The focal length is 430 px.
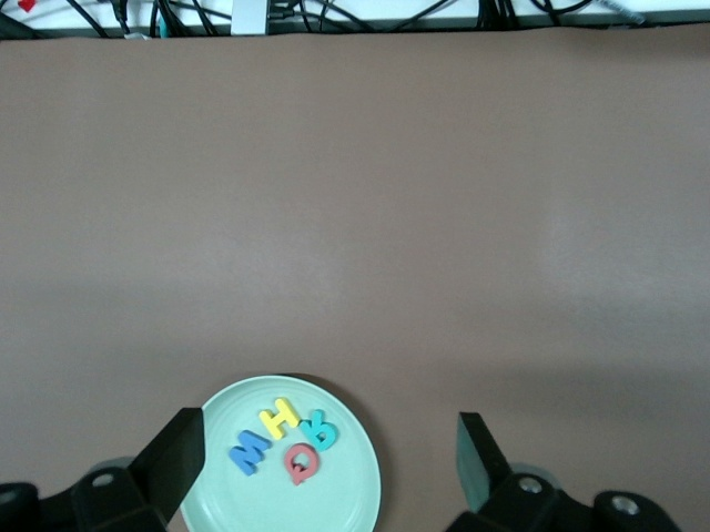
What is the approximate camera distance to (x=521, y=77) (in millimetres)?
416

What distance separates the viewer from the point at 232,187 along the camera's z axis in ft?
1.475

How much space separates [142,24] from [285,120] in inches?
8.32

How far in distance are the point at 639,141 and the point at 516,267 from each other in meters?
0.164

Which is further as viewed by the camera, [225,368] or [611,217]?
[225,368]

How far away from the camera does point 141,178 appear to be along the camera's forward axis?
0.464 metres

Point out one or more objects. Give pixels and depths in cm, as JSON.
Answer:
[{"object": "teal letter", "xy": [318, 428], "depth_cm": 41.6}]

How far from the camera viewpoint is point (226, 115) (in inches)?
17.90

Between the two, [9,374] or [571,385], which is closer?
[571,385]

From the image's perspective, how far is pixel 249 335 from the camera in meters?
0.440

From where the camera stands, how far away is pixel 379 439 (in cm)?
41.7

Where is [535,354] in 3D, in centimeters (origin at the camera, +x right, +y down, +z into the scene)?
(16.6, 7.8, 40.2)

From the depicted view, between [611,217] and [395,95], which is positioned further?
[395,95]

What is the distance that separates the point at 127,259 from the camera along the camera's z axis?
1.516ft

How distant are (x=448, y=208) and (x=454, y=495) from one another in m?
0.275

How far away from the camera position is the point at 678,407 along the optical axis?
384 mm

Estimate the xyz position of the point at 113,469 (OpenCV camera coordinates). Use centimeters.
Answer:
(-6.2, 5.1, 10.8)

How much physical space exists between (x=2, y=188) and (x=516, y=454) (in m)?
0.620
